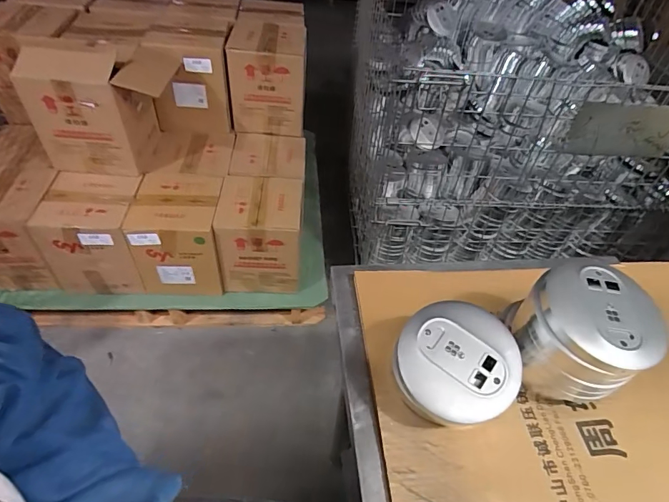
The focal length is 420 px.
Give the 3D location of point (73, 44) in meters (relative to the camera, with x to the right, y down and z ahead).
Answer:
(-0.629, -0.497, 1.049)

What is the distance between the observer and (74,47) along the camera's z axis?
104.8cm

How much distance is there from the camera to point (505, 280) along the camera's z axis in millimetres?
612

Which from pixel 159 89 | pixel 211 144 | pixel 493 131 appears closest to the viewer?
pixel 159 89

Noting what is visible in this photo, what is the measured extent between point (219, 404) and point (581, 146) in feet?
3.770

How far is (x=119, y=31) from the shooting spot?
1.202 meters

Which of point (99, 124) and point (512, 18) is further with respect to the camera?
point (512, 18)

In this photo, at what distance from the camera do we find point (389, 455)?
0.450 m

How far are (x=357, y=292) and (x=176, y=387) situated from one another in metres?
0.809

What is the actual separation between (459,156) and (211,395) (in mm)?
992

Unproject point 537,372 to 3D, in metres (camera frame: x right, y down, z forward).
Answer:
(0.237, 0.143, 0.484)

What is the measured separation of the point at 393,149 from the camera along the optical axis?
143.4 centimetres

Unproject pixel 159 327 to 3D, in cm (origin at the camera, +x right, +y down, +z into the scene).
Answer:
(-52.1, 23.0, 128.8)

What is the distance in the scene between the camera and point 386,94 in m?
1.455

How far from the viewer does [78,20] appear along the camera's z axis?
124.1 centimetres

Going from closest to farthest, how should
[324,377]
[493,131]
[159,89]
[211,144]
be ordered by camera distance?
[159,89], [324,377], [211,144], [493,131]

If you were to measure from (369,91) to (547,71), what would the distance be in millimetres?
658

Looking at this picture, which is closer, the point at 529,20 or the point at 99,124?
the point at 99,124

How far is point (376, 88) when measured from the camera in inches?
57.79

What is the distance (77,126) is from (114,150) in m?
0.095

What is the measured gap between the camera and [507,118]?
56.53 inches

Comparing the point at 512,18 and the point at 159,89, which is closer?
the point at 159,89

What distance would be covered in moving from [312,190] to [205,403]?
806mm
